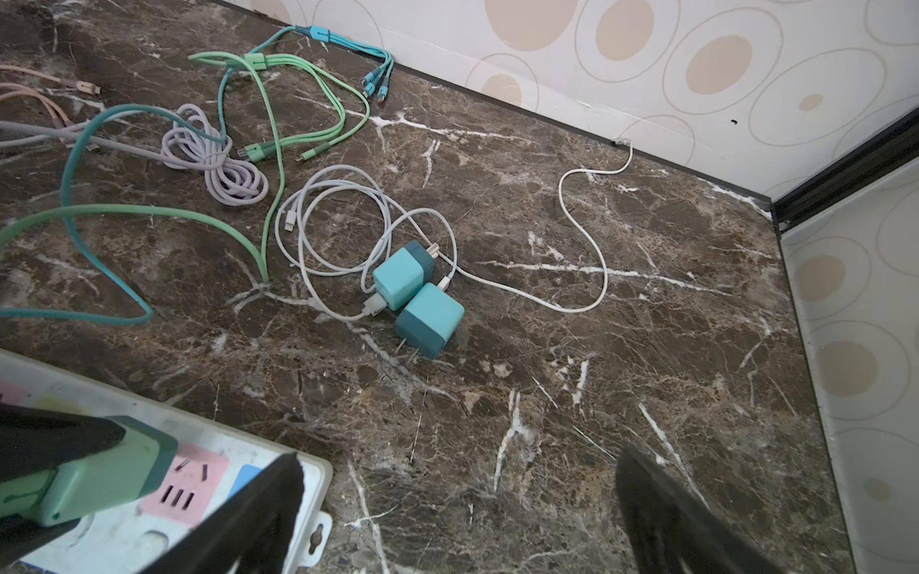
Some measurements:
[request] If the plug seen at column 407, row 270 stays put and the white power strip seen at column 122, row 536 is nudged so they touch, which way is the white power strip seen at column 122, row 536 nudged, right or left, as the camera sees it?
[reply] Right
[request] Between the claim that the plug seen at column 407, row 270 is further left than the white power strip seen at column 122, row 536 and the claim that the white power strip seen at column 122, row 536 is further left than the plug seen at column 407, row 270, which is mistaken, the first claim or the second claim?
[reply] The first claim
